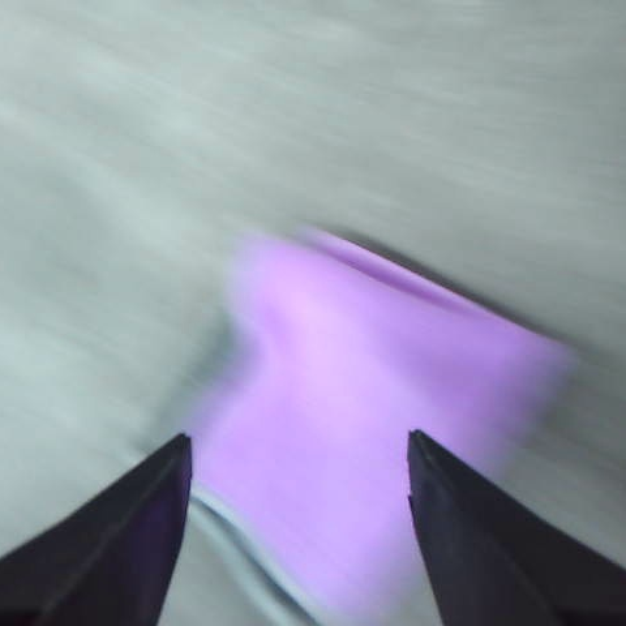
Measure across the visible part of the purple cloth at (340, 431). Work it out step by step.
Actual size ≈ 12.3 cm
Opposite edges: (271, 572), (418, 275)
Size in the image = sqrt((418 - 271)^2 + (572 - 275)^2) = 331 px
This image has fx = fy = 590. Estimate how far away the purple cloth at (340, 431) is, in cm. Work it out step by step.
Distance = focal length * actual size / size in the image = 590 * 12.3 / 331 = 21.9 cm
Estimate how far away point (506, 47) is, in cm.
24.5
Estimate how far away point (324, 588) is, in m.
0.20
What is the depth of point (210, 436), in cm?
25.3
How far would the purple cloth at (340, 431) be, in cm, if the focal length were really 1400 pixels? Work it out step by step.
Distance = focal length * actual size / size in the image = 1400 * 12.3 / 331 = 52.0 cm
